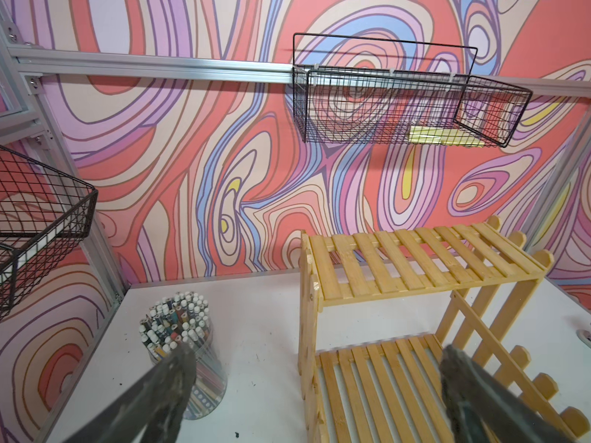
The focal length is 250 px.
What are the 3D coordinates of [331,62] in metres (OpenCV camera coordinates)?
(0.074, -0.294, 0.481)

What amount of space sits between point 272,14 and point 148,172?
0.38 metres

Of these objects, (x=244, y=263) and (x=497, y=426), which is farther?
(x=244, y=263)

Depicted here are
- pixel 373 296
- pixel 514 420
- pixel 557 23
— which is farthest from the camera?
pixel 557 23

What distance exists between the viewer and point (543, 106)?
0.57m

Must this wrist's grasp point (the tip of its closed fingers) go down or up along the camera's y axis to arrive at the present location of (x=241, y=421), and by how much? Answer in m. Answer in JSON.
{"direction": "down", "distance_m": 0.250}

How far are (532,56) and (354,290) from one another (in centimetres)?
67.6

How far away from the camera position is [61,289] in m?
0.51

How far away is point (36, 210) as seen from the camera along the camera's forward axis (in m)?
0.46

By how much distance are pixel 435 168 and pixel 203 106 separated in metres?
0.57

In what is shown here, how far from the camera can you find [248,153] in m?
0.55

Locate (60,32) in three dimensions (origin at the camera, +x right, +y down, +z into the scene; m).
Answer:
(-0.367, -0.278, 0.412)

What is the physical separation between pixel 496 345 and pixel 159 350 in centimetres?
46.0

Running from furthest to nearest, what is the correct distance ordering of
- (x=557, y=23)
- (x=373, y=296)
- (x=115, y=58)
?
(x=557, y=23) > (x=115, y=58) > (x=373, y=296)

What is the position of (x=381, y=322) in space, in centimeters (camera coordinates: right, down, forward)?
(19.6, 21.3, 55.1)

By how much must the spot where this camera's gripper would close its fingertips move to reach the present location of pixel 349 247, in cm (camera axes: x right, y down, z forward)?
(6.3, -1.8, 21.3)

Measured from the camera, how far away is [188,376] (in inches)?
3.80

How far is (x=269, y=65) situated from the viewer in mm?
447

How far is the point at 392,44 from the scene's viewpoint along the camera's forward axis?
18.74 inches

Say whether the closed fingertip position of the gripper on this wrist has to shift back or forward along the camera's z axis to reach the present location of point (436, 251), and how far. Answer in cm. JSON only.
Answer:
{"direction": "forward", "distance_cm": 20.7}

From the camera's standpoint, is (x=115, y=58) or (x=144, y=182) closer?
(x=115, y=58)

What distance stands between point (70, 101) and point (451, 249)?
0.67m

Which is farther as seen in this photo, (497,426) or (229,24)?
(229,24)

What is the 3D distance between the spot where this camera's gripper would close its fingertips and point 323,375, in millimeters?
418

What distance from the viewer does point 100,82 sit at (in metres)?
0.45

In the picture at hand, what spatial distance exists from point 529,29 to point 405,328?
65.7 cm

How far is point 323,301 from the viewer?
251 mm
